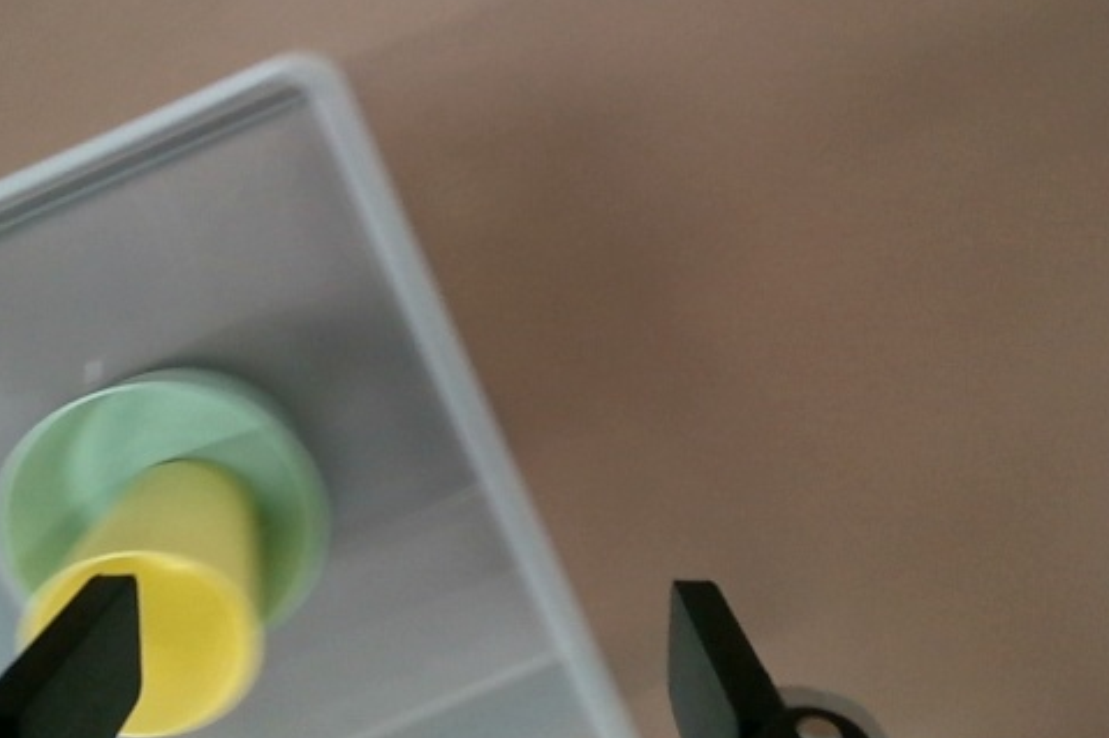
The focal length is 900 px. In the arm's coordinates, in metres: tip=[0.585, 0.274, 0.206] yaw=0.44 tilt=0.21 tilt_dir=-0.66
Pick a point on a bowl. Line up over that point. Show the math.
Bowl: pixel (114, 454)
Where the gripper would land: (390, 267)
Offset right in the picture: about -0.112 m
Offset up in the picture: about -0.064 m
Picture right, in the arm's axes = (cos(yaw), sin(yaw)) = (cos(0.44), sin(0.44)) = (0.905, 0.426)
Picture up, in the arm's axes = (-sin(yaw), cos(yaw)) = (-0.426, 0.905)
Move = offset right * picture right + offset up * picture up = -0.112 * (0.905, 0.426) + (-0.064) * (-0.426, 0.905) = (-0.074, -0.106) m
Goal = tip + move = (0.585, 0.274) + (-0.074, -0.106) = (0.511, 0.168) m
Distance to move = sqrt((-0.074)^2 + (-0.106)^2) = 0.129 m
Lined up to begin with (within 0.02 m)? 0.129 >= 0.02, so no
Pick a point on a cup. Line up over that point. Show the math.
Cup: pixel (158, 604)
Where the gripper would land: (390, 267)
Offset right in the picture: about -0.074 m
Offset up in the picture: about -0.065 m
Picture right, in the arm's axes = (cos(yaw), sin(yaw)) = (cos(0.44), sin(0.44)) = (0.905, 0.426)
Picture up, in the arm's axes = (-sin(yaw), cos(yaw)) = (-0.426, 0.905)
Move = offset right * picture right + offset up * picture up = -0.074 * (0.905, 0.426) + (-0.065) * (-0.426, 0.905) = (-0.039, -0.090) m
Goal = tip + move = (0.585, 0.274) + (-0.039, -0.090) = (0.546, 0.184) m
Distance to move = sqrt((-0.039)^2 + (-0.090)^2) = 0.098 m
Lined up to begin with (within 0.02 m)? 0.098 >= 0.02, so no
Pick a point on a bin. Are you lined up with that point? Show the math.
Bin: pixel (436, 315)
Where the gripper would land: (390, 267)
Offset right in the picture: about 0.018 m
Offset up in the picture: about -0.022 m
Picture right, in the arm's axes = (cos(yaw), sin(yaw)) = (cos(0.44), sin(0.44)) = (0.905, 0.426)
Picture up, in the arm's axes = (-sin(yaw), cos(yaw)) = (-0.426, 0.905)
Move = offset right * picture right + offset up * picture up = 0.018 * (0.905, 0.426) + (-0.022) * (-0.426, 0.905) = (0.026, -0.012) m
Goal = tip + move = (0.585, 0.274) + (0.026, -0.012) = (0.611, 0.262) m
Distance to move = sqrt(0.026^2 + (-0.012)^2) = 0.029 m
Lined up (within 0.02 m)? 0.029 >= 0.02, so no
